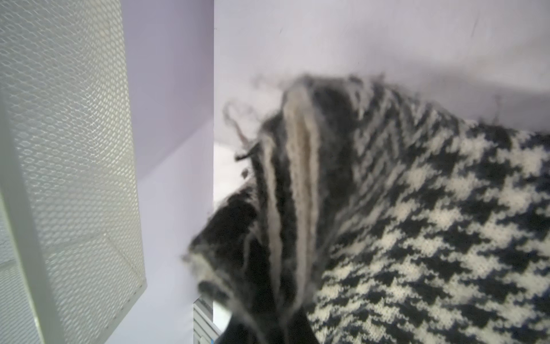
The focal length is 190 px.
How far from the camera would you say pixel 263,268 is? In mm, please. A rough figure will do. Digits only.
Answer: 84
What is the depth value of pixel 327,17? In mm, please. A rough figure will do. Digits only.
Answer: 172
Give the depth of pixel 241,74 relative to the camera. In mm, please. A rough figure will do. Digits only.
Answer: 243
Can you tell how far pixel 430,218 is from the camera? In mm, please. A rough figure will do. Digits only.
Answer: 129
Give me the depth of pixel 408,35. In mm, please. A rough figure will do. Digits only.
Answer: 142
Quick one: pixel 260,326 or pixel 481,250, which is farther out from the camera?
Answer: pixel 481,250
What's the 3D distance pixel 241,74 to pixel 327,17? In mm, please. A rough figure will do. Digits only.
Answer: 114
